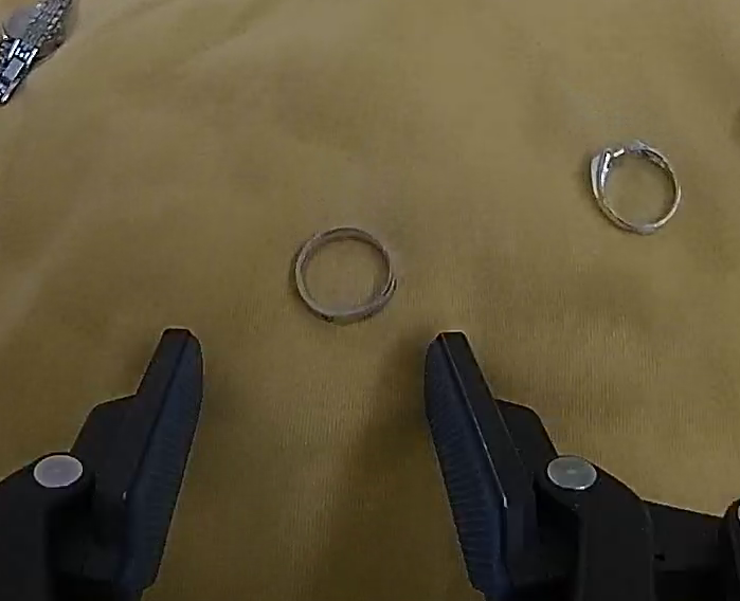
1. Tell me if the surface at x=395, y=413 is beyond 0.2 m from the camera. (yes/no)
No
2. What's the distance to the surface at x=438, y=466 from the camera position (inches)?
4.5 in
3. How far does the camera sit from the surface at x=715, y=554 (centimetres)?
7.5 cm
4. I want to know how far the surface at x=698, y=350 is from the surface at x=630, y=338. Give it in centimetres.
1.4 cm
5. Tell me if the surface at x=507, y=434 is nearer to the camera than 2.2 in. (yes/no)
No
